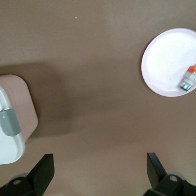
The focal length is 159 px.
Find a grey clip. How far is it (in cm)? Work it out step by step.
Location: (8, 122)
Opposite edges: (4, 109), (14, 136)
Apparent size = sqrt((14 - 4)^2 + (136 - 109)^2) = 29 px
Physical size: about 6.7 cm
Distance from the camera = focal length * physical size / apparent size = 159 * 6.7 / 29 = 36.7 cm
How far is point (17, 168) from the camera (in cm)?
61.4
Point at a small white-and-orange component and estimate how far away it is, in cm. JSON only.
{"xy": [192, 75], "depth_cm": 42.2}
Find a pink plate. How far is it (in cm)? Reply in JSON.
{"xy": [170, 53], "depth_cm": 43.8}
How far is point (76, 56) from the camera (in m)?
0.457
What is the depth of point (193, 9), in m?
0.400
